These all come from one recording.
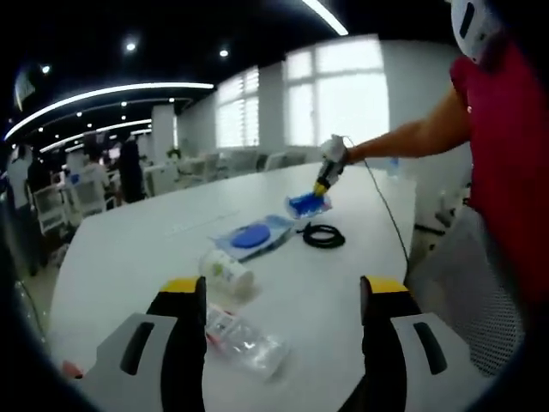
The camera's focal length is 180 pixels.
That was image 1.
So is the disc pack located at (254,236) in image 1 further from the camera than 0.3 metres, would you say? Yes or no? yes
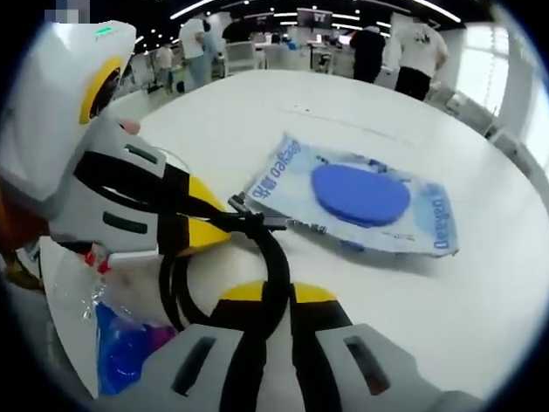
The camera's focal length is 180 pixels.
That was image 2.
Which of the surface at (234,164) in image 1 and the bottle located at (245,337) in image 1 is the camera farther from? the surface at (234,164) in image 1
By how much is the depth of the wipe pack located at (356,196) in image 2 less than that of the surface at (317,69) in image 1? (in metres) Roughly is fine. 2.09 metres
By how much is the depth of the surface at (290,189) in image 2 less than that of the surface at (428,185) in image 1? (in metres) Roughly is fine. 1.48 metres
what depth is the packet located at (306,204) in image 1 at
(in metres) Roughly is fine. ~0.54 metres
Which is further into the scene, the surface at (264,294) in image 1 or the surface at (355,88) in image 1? the surface at (355,88) in image 1
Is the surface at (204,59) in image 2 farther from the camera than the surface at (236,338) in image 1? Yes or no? yes
